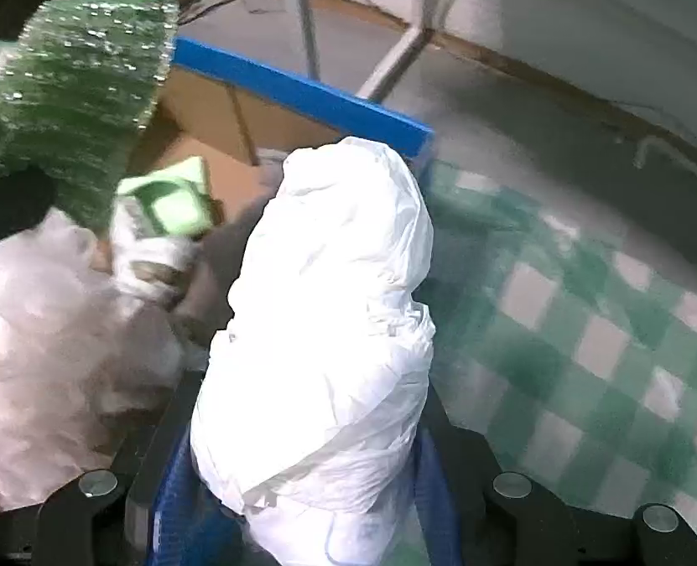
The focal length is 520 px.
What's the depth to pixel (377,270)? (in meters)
0.089 meters.
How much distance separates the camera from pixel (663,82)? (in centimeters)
67.1 centimeters.
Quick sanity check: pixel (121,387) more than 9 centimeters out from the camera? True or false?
True.
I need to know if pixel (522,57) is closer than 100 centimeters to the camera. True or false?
True.
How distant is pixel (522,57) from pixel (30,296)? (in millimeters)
850 millimeters.
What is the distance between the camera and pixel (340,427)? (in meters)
0.082 meters.
